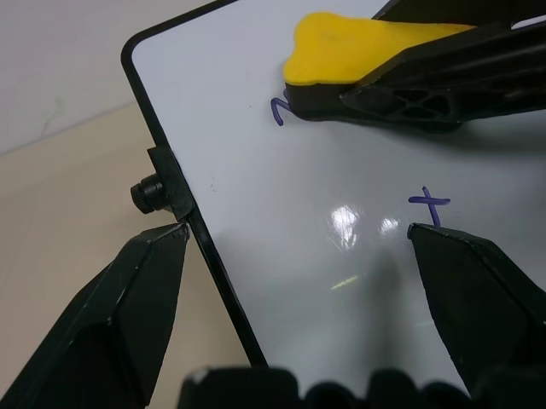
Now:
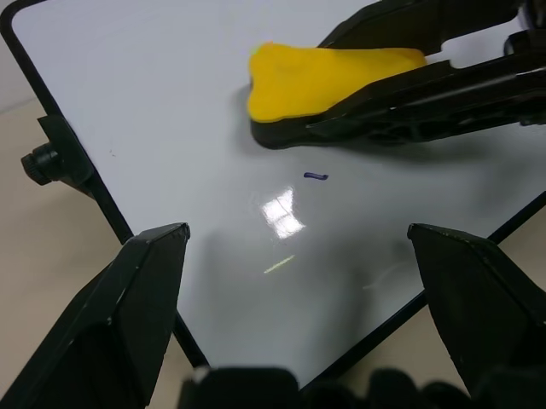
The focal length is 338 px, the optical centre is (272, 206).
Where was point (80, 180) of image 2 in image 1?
[181, 214]
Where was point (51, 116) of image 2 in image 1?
[159, 147]
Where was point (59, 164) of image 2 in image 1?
[163, 196]
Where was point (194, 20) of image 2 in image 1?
hidden
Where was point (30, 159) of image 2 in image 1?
[138, 189]
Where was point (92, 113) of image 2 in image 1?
[196, 145]
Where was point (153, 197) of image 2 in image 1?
[248, 237]
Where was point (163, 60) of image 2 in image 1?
[267, 93]
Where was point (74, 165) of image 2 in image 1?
[177, 198]
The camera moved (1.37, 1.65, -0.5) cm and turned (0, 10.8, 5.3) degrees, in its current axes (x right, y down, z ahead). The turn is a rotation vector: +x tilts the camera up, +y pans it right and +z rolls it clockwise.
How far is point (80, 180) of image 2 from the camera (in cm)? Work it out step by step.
In image 1: (181, 214)
Lens distortion: small
Corrected for the turn = (181, 214) rotated by (0, -10.8, -5.3) degrees = (109, 227)
Disparity in y = 227 - 180 = 47 px
Pixels from centre = 227 - 206 = 21 px
Depth = (focal length · move down - pixels from centre · move ahead) / disparity = (338 · 1.65 - 21 · (-0.5)) / 47 = (557.7 - (-10.5)) / 47 = 568.2 / 47 = 12.1 cm
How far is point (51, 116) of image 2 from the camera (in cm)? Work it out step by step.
In image 1: (159, 147)
Lens distortion: small
Corrected for the turn = (159, 147) rotated by (0, -10.8, -5.3) degrees = (77, 157)
Disparity in y = 157 - 116 = 41 px
Pixels from centre = 157 - 206 = -49 px
Depth = (focal length · move down - pixels from centre · move ahead) / disparity = (338 · 1.65 - (-49) · (-0.5)) / 41 = (557.7 - 24.5) / 41 = 533.2 / 41 = 13.0 cm
